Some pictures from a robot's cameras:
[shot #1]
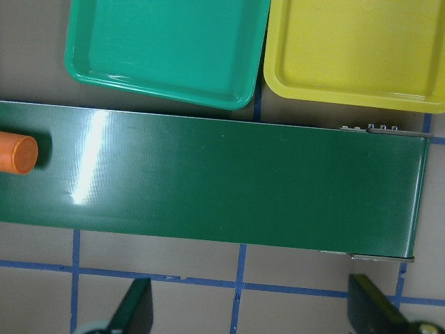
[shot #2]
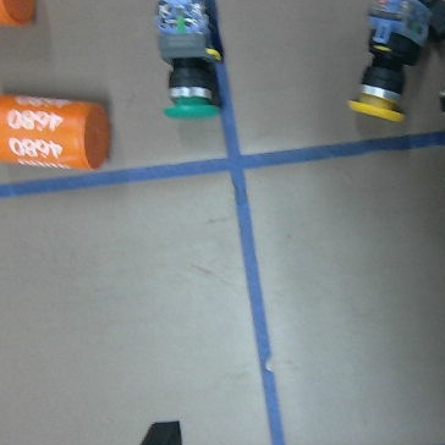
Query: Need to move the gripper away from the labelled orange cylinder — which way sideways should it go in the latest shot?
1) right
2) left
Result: 1) right
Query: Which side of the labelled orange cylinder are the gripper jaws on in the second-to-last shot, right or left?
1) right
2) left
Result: 1) right
